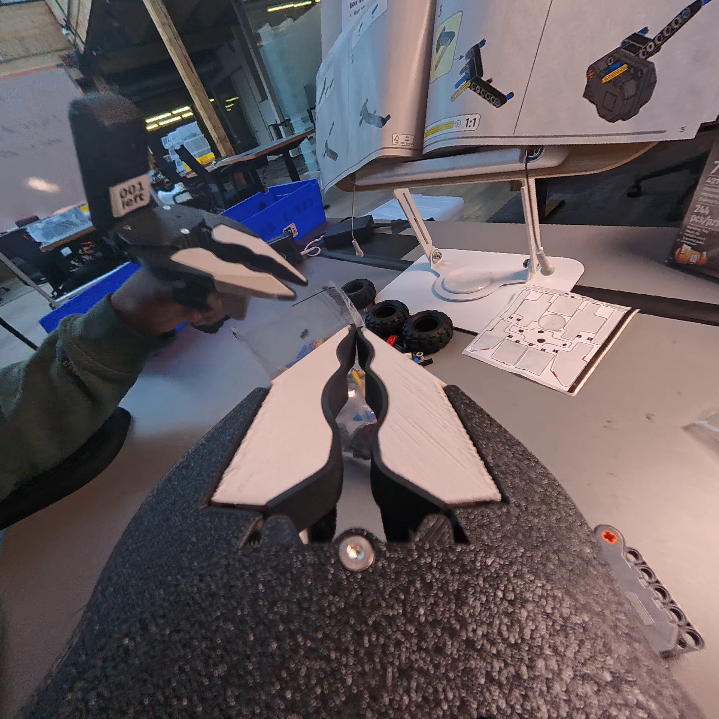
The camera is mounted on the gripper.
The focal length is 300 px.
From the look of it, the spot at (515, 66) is 0.201 m from the camera.
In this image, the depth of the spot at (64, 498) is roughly 0.336 m.
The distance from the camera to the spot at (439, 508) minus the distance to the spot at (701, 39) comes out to -0.090 m.
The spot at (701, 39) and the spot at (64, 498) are 0.622 m apart.
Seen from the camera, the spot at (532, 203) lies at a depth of 0.286 m.
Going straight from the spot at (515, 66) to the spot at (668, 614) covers 0.317 m.
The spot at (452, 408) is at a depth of 0.088 m.
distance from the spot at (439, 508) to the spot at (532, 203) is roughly 0.321 m
